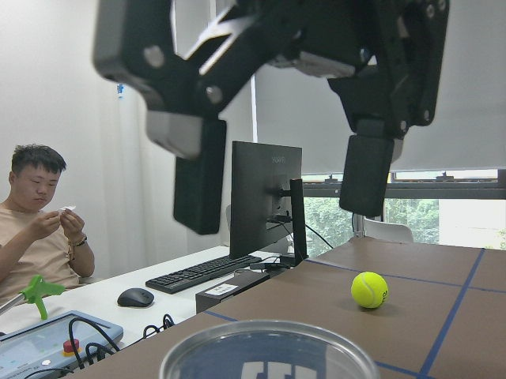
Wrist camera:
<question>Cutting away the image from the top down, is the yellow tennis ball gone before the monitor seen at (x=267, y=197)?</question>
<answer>no</answer>
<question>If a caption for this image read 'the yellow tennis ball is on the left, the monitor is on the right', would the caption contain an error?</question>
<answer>yes</answer>
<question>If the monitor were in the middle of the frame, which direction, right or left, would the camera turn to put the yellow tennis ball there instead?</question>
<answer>right</answer>
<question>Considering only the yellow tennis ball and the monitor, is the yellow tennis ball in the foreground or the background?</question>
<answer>the foreground</answer>
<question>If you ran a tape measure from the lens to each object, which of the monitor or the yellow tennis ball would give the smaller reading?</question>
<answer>the yellow tennis ball</answer>
